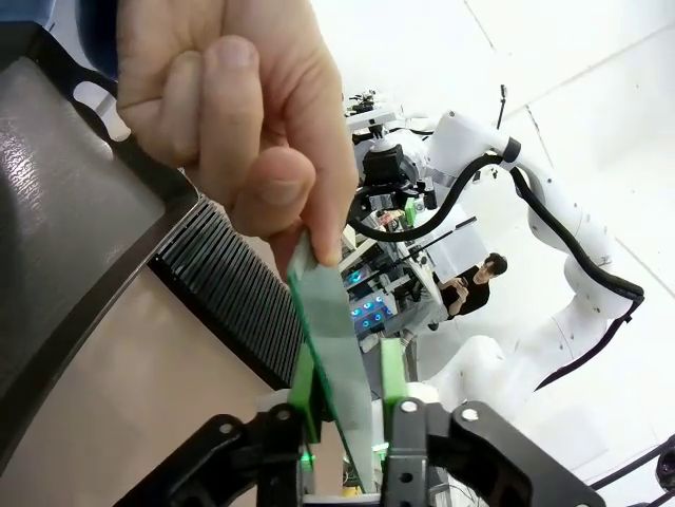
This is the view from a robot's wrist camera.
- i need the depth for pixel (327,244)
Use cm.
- That's 14 cm.
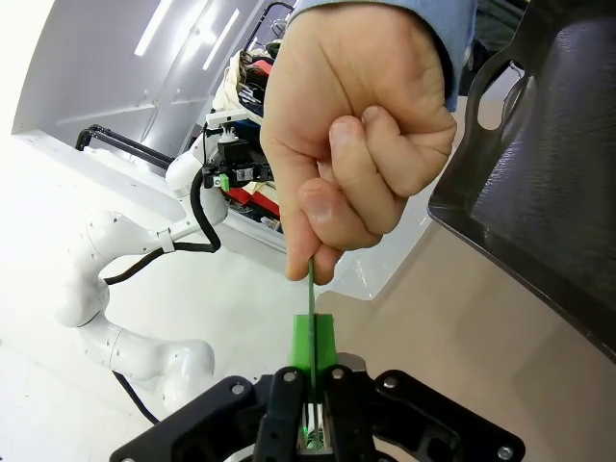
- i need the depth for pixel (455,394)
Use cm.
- That's 32 cm.
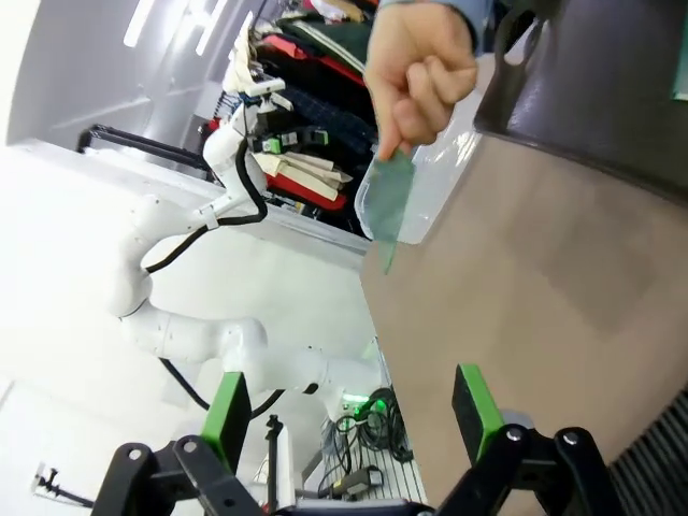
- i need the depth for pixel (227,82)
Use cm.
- That's 171 cm.
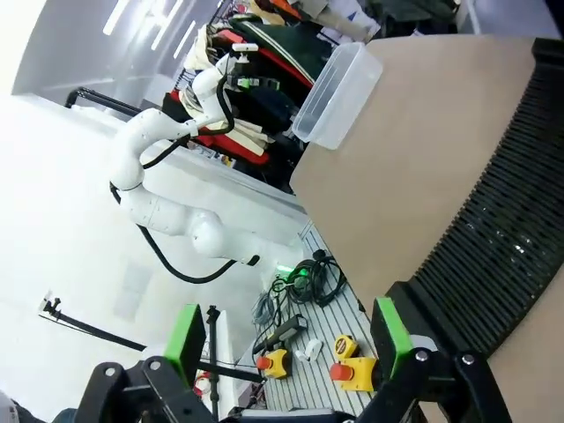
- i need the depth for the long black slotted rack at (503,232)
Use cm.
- That's 34 cm.
